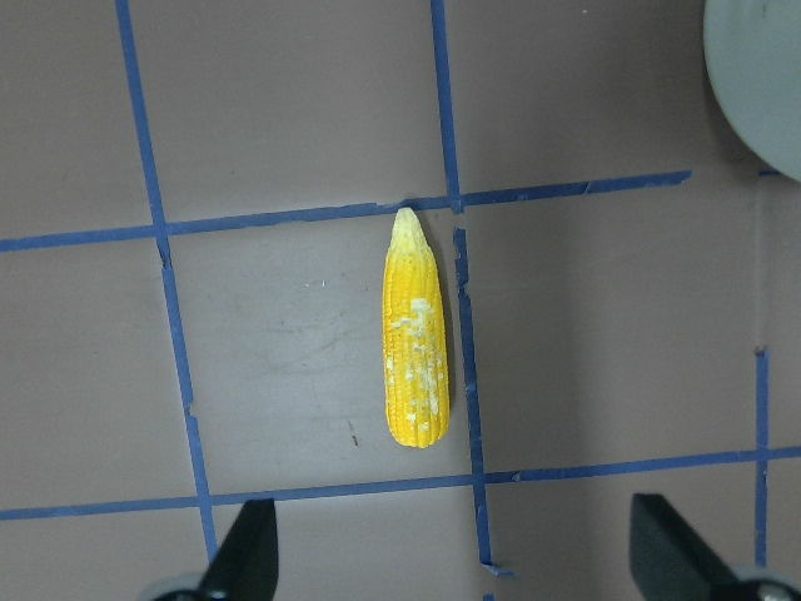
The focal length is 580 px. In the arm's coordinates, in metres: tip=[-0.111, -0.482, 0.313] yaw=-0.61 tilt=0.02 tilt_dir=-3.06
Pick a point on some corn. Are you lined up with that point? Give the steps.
Corn: pixel (416, 356)
Going straight down, the gripper lands at: (429, 335)
Offset right in the picture ≈ -0.010 m
Offset up in the picture ≈ -0.015 m
Picture right, in the arm's axes = (cos(yaw), sin(yaw)) = (cos(-0.61), sin(-0.61)) = (0.820, -0.573)
Picture up, in the arm's axes = (-sin(yaw), cos(yaw)) = (0.573, 0.820)
Move = offset right * picture right + offset up * picture up = -0.010 * (0.820, -0.573) + (-0.015) * (0.573, 0.820) = (-0.017, -0.007) m
Goal = tip + move = (-0.111, -0.482) + (-0.017, -0.007) = (-0.128, -0.489) m
Length of the move = sqrt((-0.017)^2 + (-0.007)^2) = 0.018 m
Lined up (within 0.02 m)? 0.018 < 0.02, so yes
